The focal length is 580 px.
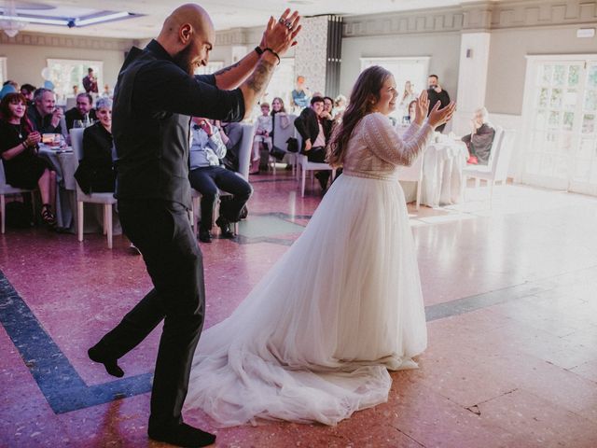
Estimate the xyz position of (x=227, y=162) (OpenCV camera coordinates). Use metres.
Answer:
(-0.67, -0.57, 5.49)

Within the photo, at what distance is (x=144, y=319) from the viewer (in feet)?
7.77

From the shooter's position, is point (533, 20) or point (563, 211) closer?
point (563, 211)

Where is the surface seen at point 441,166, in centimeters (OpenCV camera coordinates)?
(173, -69, 706)

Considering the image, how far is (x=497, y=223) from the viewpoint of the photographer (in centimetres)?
625

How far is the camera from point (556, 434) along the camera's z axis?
7.46 ft

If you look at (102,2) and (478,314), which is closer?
(478,314)

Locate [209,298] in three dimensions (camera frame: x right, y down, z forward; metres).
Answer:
(-0.56, 0.47, 3.68)

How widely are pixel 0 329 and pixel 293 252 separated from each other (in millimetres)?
1658

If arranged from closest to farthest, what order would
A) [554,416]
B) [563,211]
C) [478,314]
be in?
1. [554,416]
2. [478,314]
3. [563,211]

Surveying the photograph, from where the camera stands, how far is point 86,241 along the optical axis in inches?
197

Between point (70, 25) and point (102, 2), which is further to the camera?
point (70, 25)

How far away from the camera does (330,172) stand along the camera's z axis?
25.6 feet

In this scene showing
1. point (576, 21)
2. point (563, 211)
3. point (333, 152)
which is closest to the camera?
point (333, 152)

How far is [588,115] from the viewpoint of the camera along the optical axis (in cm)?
855

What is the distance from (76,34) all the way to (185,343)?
20834 millimetres

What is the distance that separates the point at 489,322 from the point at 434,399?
1113 mm

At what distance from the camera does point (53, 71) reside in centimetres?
2078

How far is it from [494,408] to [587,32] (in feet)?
25.1

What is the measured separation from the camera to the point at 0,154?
508 cm

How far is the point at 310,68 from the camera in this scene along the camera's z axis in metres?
13.2

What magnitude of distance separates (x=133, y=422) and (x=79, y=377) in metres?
0.50

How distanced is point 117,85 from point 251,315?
1.29 metres
